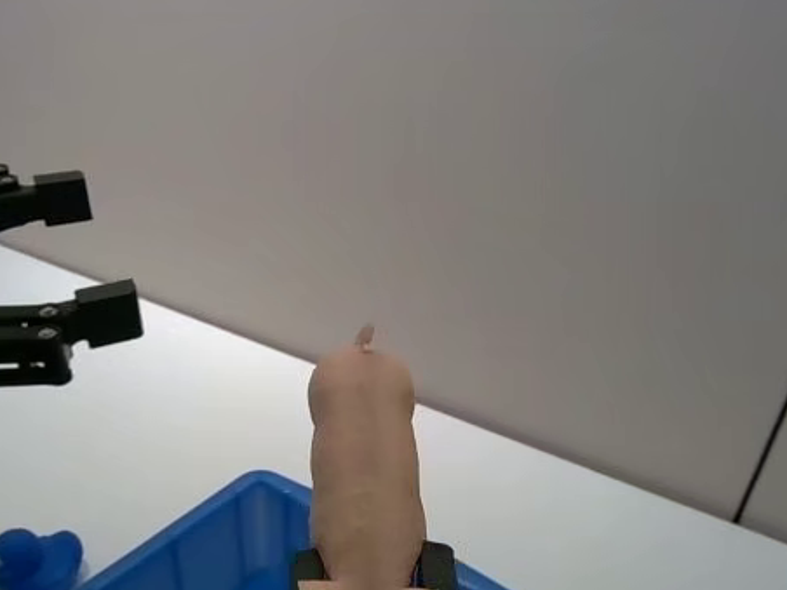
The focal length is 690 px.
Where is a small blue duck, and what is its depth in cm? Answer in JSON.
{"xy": [32, 566], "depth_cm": 37.8}
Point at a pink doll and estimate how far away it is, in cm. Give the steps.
Location: (363, 451)
Endpoints: (310, 517), (422, 506)
Size in pixels = sqrt((422 - 310)**2 + (517 - 506)**2) = 113 px
Actual size ~ 2.7 cm
Depth = focal length * actual size / size in pixels = 690 * 2.7 / 113 = 16.5 cm
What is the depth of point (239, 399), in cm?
59.2
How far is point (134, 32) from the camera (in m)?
0.619
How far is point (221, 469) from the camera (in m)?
0.514
